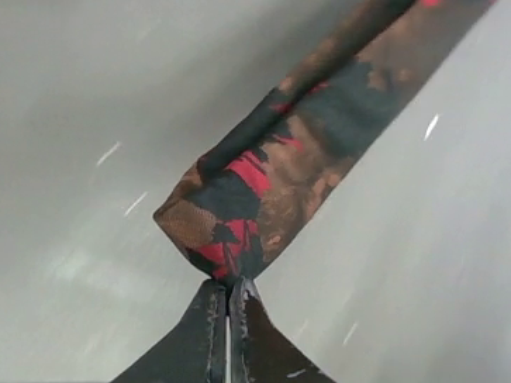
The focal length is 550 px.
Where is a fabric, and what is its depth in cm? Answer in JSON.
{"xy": [256, 187], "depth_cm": 15.6}
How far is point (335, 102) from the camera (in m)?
0.18
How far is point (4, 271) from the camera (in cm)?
18.8
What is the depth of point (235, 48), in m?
0.21
